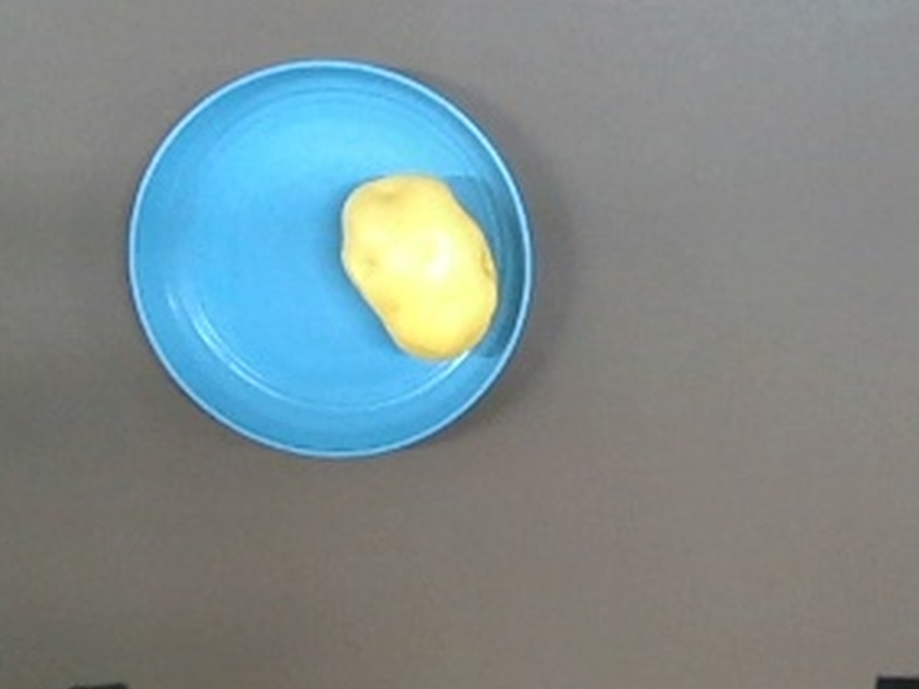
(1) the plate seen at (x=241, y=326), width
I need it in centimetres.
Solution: 20.1cm.
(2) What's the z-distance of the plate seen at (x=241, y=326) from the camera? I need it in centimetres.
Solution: 64.3cm.
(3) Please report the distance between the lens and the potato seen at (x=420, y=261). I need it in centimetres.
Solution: 59.1cm.
